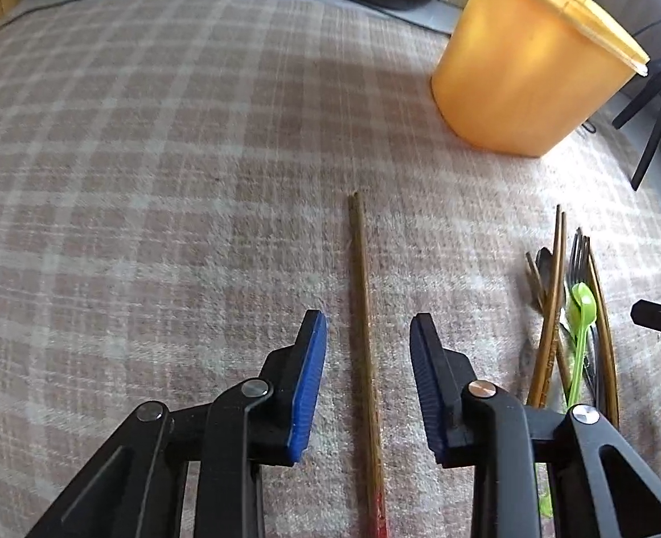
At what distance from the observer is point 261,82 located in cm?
22.5

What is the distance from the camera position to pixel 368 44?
0.28m

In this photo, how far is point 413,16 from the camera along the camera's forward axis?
33.0cm

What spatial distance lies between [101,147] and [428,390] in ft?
0.72

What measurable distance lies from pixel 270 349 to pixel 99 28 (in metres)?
0.32

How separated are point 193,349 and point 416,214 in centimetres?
14.8

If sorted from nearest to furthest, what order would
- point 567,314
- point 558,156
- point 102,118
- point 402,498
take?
1. point 402,498
2. point 102,118
3. point 567,314
4. point 558,156

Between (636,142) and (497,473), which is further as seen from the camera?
(636,142)

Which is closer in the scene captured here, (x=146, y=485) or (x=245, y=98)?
(x=146, y=485)

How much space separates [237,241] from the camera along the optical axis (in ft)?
0.58

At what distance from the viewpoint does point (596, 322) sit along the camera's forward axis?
0.21 m

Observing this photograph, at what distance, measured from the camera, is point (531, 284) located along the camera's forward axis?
210 millimetres

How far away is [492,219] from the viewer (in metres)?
0.22

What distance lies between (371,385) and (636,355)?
24.4 cm

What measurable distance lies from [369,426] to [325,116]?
193 mm

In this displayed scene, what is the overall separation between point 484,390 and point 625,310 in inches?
10.50

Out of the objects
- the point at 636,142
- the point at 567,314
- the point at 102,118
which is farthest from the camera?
the point at 636,142

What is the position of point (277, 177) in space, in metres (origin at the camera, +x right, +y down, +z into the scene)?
(-0.031, -0.052, 0.197)

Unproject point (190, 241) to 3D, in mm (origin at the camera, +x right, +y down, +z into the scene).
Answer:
(-72, -13, 170)

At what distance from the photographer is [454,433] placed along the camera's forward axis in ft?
0.22

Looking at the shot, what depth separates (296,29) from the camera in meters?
0.26

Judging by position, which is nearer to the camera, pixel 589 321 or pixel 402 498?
pixel 402 498

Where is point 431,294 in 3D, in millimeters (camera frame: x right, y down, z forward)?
(56, 15, 190)
